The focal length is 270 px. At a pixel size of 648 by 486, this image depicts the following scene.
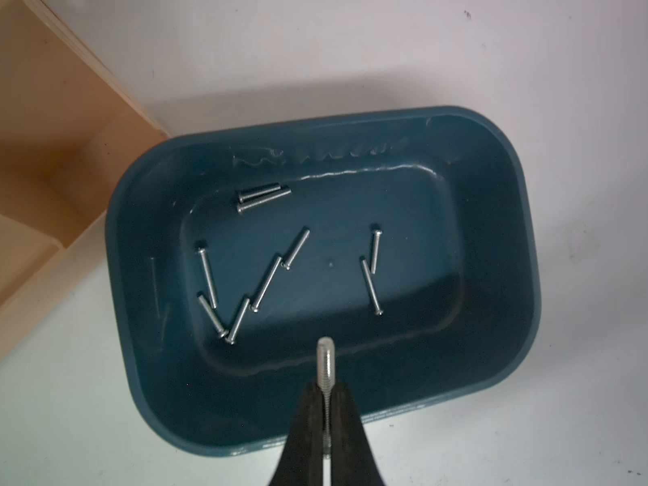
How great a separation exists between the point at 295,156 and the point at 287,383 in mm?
157

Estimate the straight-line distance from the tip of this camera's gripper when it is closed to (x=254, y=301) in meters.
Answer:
0.128

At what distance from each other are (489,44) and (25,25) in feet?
1.010

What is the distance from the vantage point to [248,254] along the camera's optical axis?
0.211 meters

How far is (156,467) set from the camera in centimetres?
20.8

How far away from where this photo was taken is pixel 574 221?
246 millimetres

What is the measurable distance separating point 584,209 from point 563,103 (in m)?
0.094

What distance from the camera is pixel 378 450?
227 millimetres

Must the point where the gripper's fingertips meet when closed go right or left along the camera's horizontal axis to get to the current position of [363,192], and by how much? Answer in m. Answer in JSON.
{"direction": "right", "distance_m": 0.029}

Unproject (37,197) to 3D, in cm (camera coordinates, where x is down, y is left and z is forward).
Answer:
(-2.6, 17.4, 16.9)

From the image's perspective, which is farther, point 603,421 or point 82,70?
point 603,421

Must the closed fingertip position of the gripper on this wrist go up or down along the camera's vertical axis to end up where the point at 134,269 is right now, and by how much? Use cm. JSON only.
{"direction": "up", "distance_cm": 3.6}

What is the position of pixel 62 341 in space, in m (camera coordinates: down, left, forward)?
(0.066, 0.187, 0.200)

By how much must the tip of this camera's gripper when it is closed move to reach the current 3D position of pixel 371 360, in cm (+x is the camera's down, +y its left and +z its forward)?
(3.6, -3.4, 11.6)

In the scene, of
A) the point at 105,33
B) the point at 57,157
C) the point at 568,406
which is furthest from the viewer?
the point at 568,406

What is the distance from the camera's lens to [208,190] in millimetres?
203

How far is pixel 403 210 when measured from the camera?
22.5 centimetres

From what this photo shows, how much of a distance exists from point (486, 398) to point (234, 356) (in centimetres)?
21.8

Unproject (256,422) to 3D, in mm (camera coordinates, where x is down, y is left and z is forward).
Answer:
(106, 43, 175)

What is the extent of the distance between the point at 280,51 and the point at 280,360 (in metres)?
0.229

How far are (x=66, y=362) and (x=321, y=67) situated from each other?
28.1 cm

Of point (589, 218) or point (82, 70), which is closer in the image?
point (82, 70)

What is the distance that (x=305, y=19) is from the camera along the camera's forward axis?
218mm

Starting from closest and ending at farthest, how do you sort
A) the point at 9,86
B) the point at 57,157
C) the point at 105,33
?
1. the point at 9,86
2. the point at 57,157
3. the point at 105,33

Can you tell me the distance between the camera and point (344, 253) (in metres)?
0.219

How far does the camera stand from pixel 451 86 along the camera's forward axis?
0.759 feet

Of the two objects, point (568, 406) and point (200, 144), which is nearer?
point (200, 144)
